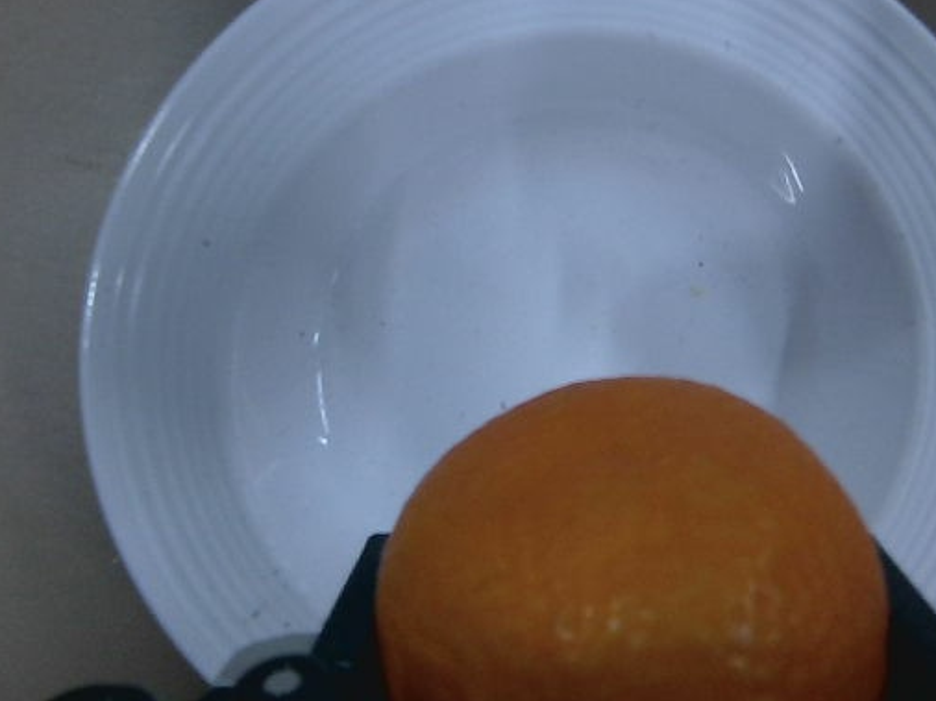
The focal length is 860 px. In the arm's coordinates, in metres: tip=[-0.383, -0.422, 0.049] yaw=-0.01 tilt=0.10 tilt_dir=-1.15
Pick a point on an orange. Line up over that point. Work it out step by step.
Orange: at (635, 541)
Where the gripper would land: (587, 451)
Gap right in the image ≈ -0.002 m
Gap up in the image ≈ 0.029 m, ignoring height (the point only appears below the landing spot because of the viewpoint)
Image right, in the arm's axes = (cos(yaw), sin(yaw)) = (cos(-0.01), sin(-0.01)) = (1.000, -0.010)
Image up, in the arm's axes = (-sin(yaw), cos(yaw)) = (0.010, 1.000)
Move = gap right × image right + gap up × image up = -0.002 × (1.000, -0.010) + 0.029 × (0.010, 1.000) = (-0.002, 0.029) m
Target = tip + move = (-0.383, -0.422) + (-0.002, 0.029) = (-0.385, -0.393) m
Distance to move = √((-0.002)² + 0.029²) = 0.029 m
Lined up before moving (within 0.02 m)? 0.029 ≥ 0.02, so no
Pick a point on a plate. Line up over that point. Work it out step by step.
Plate: at (539, 139)
Where the gripper would land: (587, 451)
Gap right in the image ≈ -0.012 m
Gap up in the image ≈ 0.078 m
Image right, in the arm's axes = (cos(yaw), sin(yaw)) = (cos(-0.01), sin(-0.01)) = (1.000, -0.010)
Image up, in the arm's axes = (-sin(yaw), cos(yaw)) = (0.010, 1.000)
Move = gap right × image right + gap up × image up = -0.012 × (1.000, -0.010) + 0.078 × (0.010, 1.000) = (-0.011, 0.078) m
Target = tip + move = (-0.383, -0.422) + (-0.011, 0.078) = (-0.394, -0.344) m
Distance to move = √((-0.011)² + 0.078²) = 0.079 m
Lined up before moving (within 0.02 m)? 0.079 ≥ 0.02, so no
